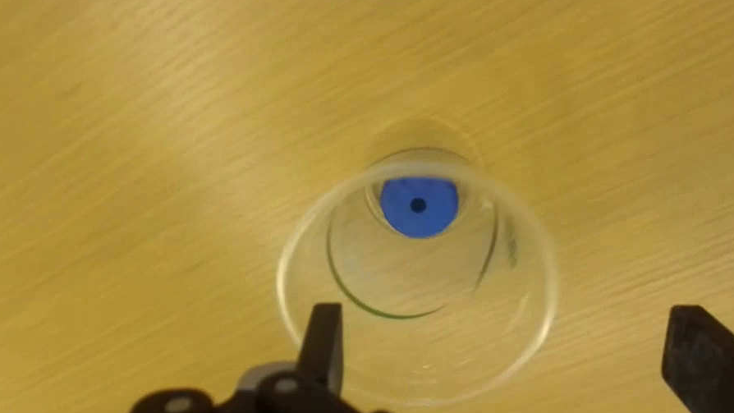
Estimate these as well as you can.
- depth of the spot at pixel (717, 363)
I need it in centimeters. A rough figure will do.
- 13 centimeters from the camera.
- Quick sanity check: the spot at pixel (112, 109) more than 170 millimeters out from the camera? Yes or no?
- yes
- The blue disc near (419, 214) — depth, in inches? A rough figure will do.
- 12 inches.
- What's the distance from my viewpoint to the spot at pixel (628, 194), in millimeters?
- Approximately 292 millimeters.
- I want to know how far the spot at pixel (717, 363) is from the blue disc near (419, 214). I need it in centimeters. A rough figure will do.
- Estimated: 18 centimeters.
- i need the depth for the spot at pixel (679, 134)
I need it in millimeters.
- 277 millimeters.
